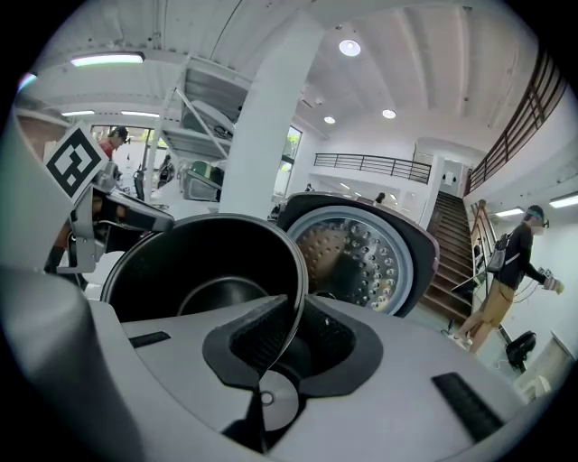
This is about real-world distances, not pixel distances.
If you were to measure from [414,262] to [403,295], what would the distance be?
5.7cm

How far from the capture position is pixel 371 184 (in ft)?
16.582

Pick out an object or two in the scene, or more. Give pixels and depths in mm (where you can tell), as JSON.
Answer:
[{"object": "lid", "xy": [356, 257], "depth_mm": 194}, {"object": "pot", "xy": [199, 270]}]

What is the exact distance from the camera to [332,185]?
6323 mm

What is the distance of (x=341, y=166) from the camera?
5877 mm

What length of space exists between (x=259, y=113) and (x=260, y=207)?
20.46 inches

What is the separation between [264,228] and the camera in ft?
0.524

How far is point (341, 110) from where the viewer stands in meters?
4.677

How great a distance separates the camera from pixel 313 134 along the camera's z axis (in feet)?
19.918

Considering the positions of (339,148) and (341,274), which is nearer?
(341,274)

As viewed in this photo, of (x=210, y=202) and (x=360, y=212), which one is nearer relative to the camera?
(x=360, y=212)

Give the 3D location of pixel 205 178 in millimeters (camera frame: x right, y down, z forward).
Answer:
(-572, -332, 737)

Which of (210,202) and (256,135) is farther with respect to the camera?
(210,202)

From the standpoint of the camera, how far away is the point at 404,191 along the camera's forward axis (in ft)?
13.708

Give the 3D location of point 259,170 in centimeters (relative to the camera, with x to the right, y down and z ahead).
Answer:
(-19.8, -33.2, 69.5)

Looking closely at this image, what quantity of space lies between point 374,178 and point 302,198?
6103 mm

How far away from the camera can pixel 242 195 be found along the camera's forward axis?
0.692 m

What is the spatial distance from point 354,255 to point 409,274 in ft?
0.275
